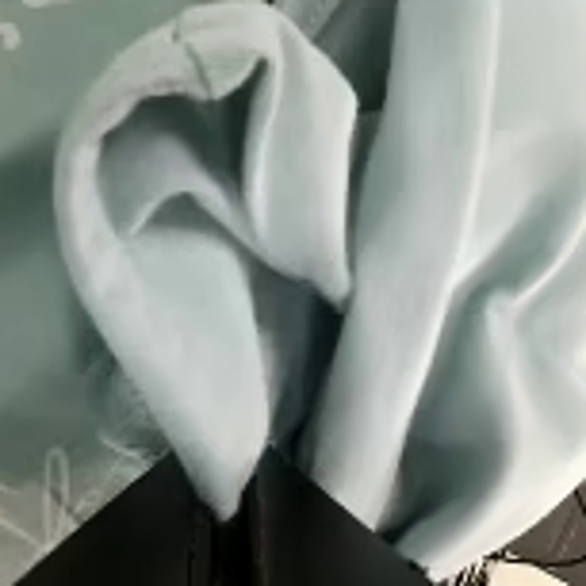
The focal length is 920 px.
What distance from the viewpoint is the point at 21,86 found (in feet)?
0.46

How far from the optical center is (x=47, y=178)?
0.15m

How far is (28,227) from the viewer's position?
15.4 centimetres

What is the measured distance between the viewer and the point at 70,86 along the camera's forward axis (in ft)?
0.49

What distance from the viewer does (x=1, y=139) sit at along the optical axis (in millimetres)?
140

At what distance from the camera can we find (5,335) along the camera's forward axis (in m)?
0.16

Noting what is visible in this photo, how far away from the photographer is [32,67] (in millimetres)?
140

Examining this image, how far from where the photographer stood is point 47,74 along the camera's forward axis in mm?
143

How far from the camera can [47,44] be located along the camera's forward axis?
0.14 m
